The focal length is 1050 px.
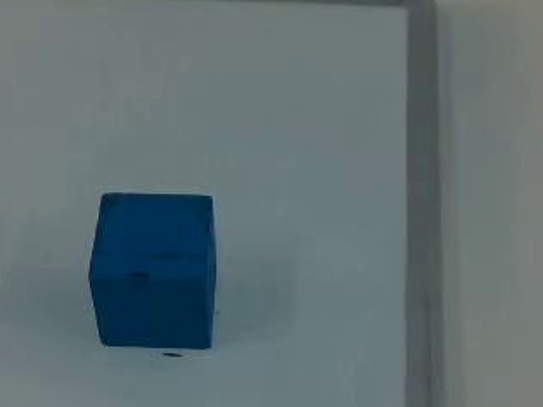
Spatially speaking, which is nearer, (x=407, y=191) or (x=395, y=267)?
(x=395, y=267)

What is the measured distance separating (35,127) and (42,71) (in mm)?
47

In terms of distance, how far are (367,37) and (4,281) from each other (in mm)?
254

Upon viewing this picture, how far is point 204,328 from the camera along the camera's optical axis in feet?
1.46

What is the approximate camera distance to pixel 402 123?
55.9 centimetres

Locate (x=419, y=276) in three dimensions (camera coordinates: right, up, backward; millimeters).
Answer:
(67, -33, -486)

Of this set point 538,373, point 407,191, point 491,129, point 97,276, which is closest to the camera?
point 97,276

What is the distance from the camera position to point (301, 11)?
63.0cm

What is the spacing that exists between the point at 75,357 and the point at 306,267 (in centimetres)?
11.5

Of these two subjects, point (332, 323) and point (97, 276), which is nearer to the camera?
point (97, 276)

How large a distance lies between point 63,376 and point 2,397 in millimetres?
27

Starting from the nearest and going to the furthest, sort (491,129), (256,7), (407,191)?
1. (407,191)
2. (491,129)
3. (256,7)

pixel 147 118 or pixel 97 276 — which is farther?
pixel 147 118

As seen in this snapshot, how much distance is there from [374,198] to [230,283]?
87 mm

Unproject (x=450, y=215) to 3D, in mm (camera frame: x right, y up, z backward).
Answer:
(86, -6, -519)

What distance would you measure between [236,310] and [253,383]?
0.04m

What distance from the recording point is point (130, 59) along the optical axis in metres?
0.60

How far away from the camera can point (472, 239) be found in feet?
1.67

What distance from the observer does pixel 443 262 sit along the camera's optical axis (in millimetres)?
497

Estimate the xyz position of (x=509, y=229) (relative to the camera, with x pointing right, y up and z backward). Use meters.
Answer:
(0.113, -0.013, -0.512)

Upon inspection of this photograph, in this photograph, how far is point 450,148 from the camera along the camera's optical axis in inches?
21.75

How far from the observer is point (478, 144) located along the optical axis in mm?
554

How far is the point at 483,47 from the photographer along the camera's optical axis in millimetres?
611
